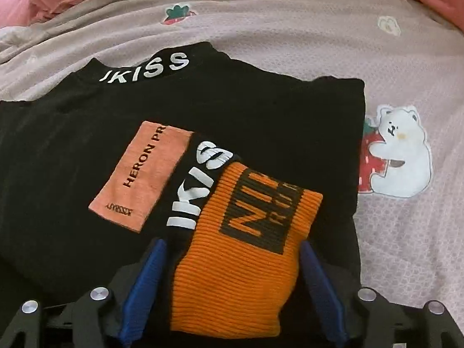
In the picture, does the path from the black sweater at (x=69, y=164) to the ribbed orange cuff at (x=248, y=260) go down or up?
Down
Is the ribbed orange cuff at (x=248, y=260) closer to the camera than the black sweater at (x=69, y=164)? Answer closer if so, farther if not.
Closer
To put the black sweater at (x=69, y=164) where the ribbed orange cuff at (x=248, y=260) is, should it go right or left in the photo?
Right
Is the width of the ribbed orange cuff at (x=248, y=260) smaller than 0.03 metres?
No
